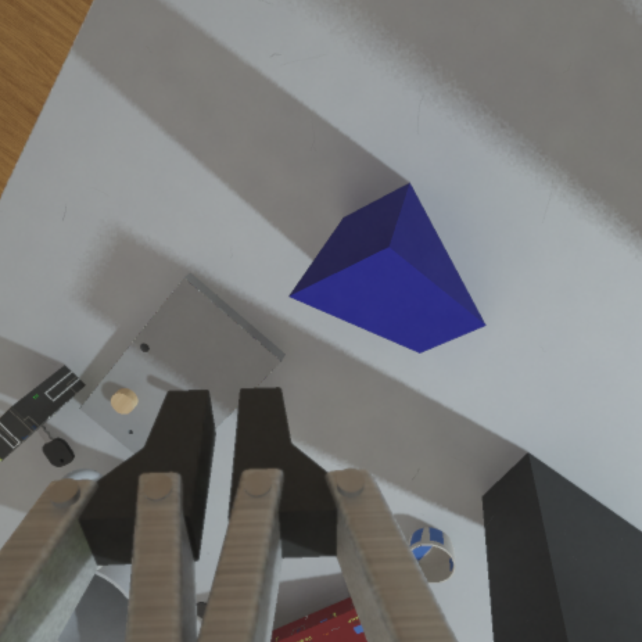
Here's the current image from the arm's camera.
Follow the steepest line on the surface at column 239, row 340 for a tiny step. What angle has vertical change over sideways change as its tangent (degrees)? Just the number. 0
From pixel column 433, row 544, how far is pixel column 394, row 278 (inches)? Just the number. 10
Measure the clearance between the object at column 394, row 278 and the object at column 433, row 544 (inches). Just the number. 6
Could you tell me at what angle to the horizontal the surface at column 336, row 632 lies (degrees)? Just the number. 11
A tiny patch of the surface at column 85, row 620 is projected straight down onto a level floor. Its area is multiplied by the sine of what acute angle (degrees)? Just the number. 0
